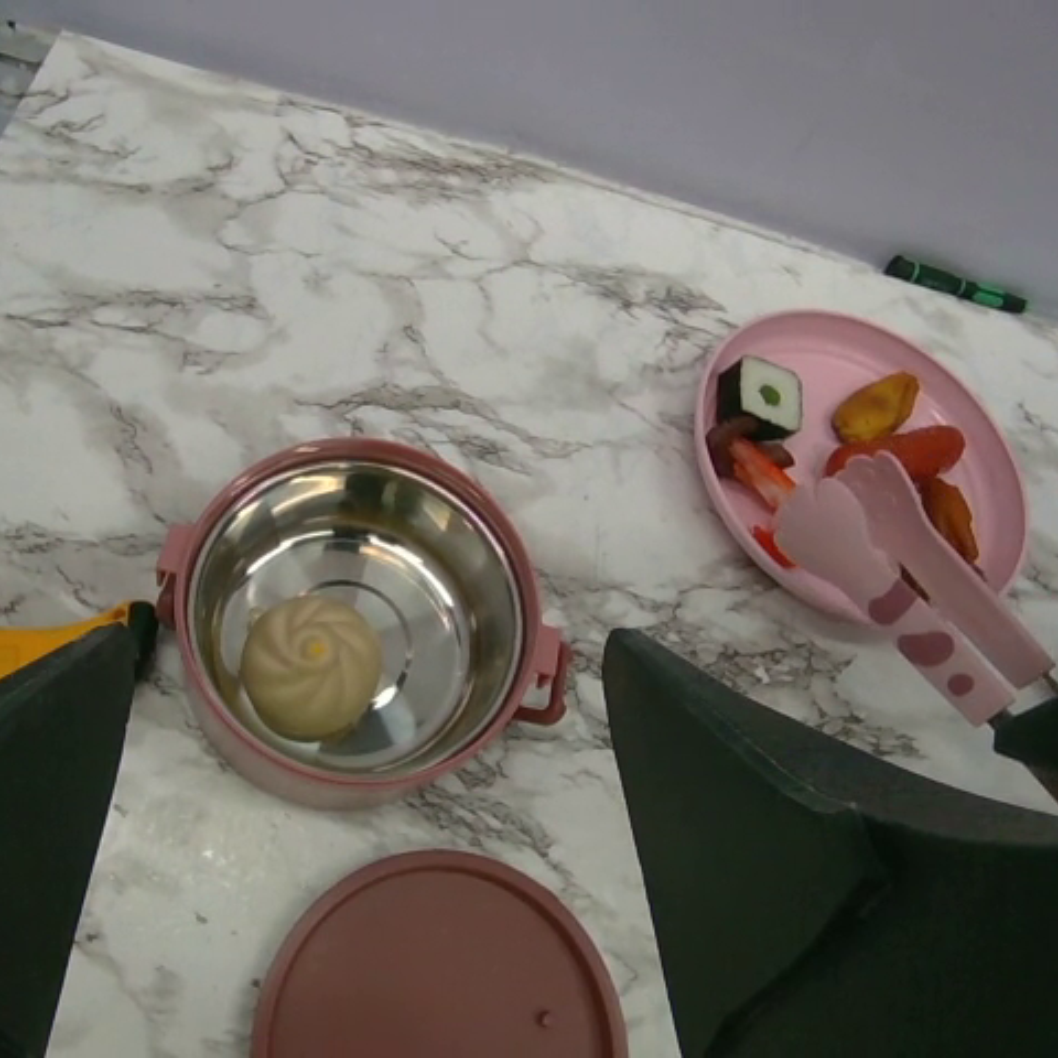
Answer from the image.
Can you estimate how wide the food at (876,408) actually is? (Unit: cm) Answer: about 3.2 centimetres
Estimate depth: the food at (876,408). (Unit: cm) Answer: about 49.6 centimetres
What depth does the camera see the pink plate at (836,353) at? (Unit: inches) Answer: about 20.6 inches
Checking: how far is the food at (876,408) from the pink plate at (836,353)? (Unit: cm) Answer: about 4.7 centimetres
